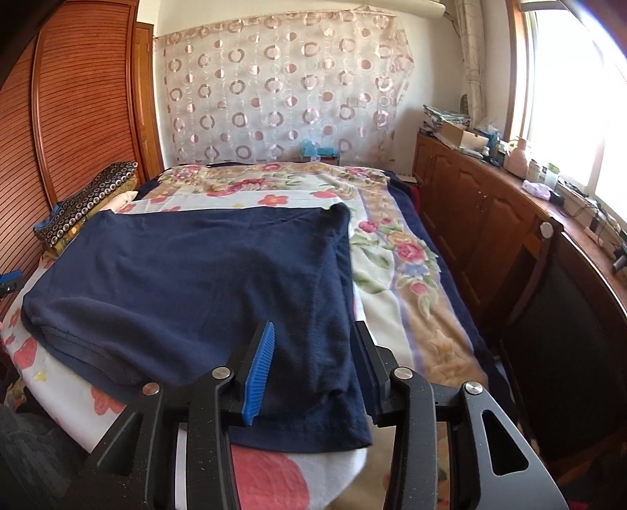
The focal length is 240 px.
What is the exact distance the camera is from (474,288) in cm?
110.7

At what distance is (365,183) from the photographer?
120.2 cm

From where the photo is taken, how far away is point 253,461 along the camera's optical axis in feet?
0.42

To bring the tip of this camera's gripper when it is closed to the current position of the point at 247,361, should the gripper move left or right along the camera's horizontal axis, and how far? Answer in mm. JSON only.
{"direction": "left", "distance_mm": 25}

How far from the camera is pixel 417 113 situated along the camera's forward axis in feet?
5.30

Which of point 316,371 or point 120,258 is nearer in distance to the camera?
point 316,371

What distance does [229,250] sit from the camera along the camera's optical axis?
293mm

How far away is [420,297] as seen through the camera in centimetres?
59.1

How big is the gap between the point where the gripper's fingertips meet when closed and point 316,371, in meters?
0.05

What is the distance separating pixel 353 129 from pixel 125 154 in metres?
1.70

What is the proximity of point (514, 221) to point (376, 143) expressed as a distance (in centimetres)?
138.8

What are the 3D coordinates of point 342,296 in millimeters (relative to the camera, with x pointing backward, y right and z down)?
(-224, 28, 25)

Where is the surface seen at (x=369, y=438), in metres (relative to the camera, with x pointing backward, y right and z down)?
(-0.141, 0.041, 0.120)

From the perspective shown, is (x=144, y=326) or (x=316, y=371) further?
(x=144, y=326)

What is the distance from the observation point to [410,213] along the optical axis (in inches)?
39.09

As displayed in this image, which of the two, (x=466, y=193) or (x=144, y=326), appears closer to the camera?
(x=144, y=326)

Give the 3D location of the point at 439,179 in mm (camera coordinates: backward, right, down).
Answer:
(-1481, 906, -636)

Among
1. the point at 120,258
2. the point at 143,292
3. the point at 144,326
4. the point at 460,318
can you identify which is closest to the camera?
the point at 144,326

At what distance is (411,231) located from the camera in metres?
0.87

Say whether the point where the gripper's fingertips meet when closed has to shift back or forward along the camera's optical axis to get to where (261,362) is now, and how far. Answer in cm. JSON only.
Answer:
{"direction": "back", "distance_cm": 3.9}

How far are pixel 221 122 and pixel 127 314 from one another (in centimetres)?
214.3

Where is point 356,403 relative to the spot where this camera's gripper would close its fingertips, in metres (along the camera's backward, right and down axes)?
(-0.028, 0.031, 0.061)

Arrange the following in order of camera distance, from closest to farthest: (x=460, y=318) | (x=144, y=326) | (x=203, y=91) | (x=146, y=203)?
1. (x=144, y=326)
2. (x=146, y=203)
3. (x=460, y=318)
4. (x=203, y=91)

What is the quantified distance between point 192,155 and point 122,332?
2.31 m

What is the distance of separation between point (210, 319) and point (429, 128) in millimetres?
2064

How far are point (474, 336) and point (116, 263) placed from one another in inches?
29.31

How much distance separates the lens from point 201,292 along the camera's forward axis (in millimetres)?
242
